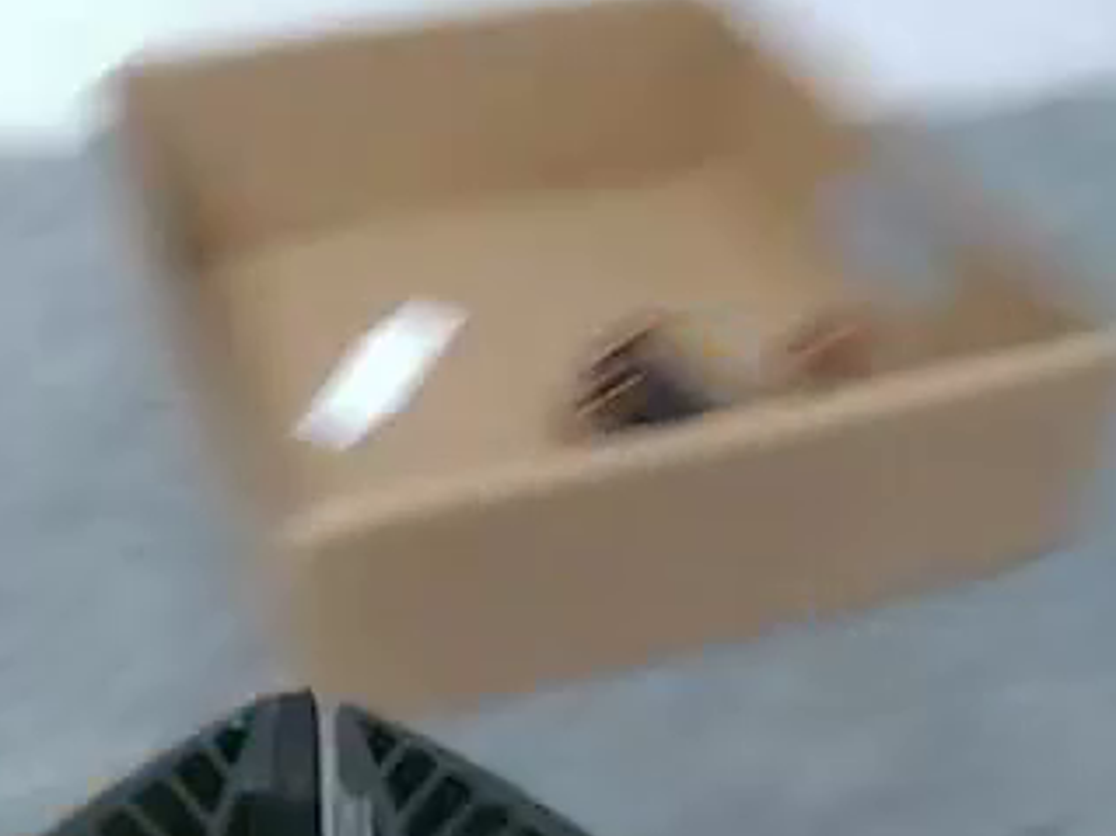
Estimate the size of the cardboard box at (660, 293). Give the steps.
Physical size ≈ 20.2 cm
Endpoints: (202, 408), (983, 213)
Size in pixels = √((983 − 202)² + (408 − 213)²) = 805 px
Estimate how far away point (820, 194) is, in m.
0.459
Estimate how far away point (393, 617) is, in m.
0.316
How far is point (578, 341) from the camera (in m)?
0.425
